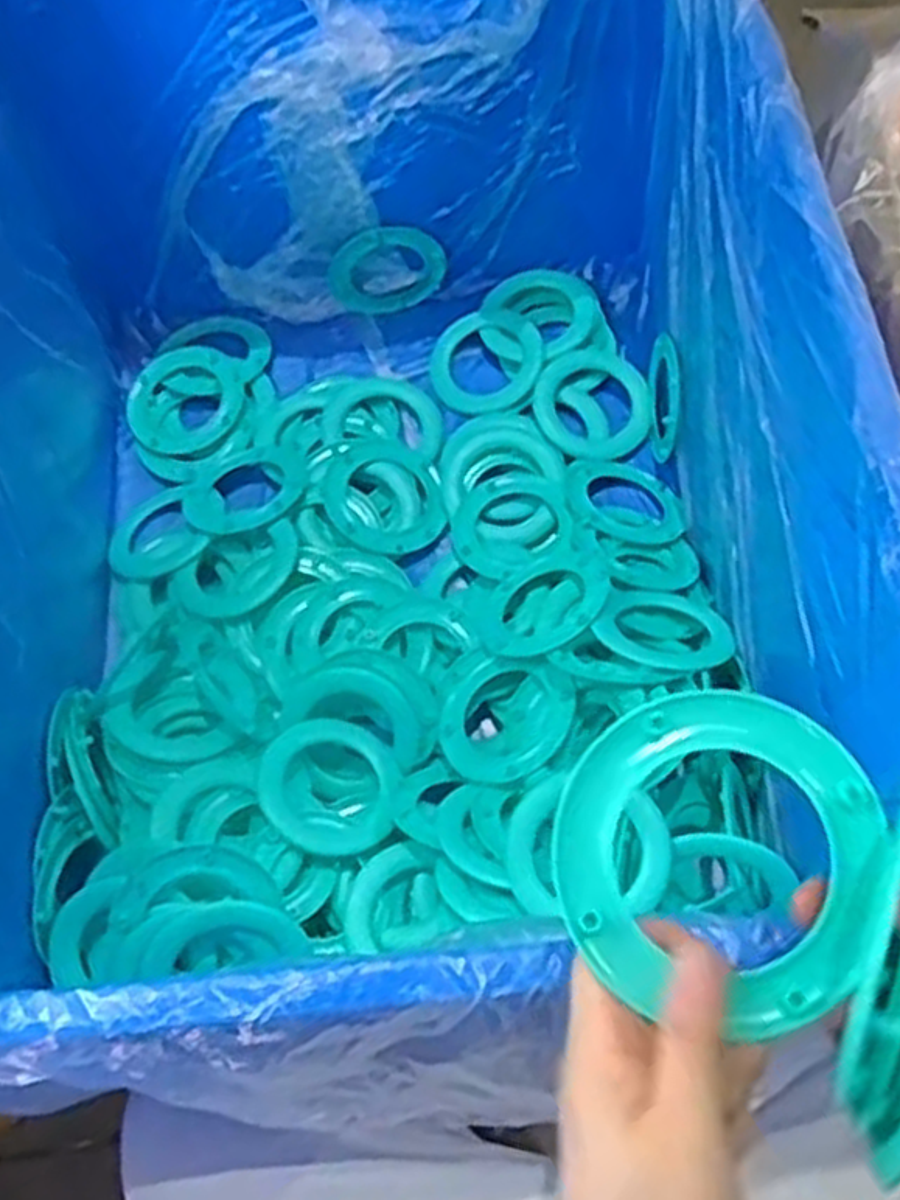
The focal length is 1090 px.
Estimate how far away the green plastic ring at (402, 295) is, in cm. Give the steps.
Opposite edges: (328, 270), (447, 270)
Actual size ~ 11.0 cm
Size in pixels = 447 - 328 = 119 px
Depth = focal length * actual size / size in pixels = 1090 * 11.0 / 119 = 100.8 cm
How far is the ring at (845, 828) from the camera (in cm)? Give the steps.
Opposite edges: (736, 691), (736, 1042)
Actual size ~ 11.3 cm
Size in pixels = 1042 - 691 = 351 px
Depth = focal length * actual size / size in pixels = 1090 * 11.3 / 351 = 35.1 cm
